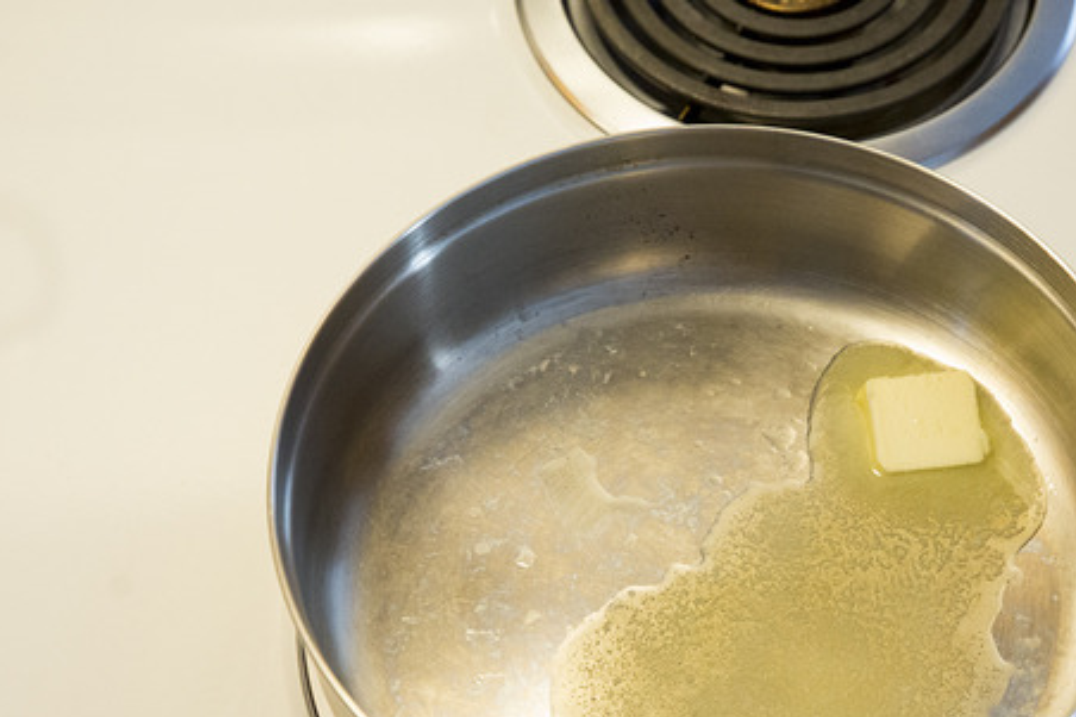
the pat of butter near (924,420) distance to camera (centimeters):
72.5
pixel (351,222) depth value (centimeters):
73.3
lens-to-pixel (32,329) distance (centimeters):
71.0
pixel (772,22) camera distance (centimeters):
77.3
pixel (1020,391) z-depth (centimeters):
75.1
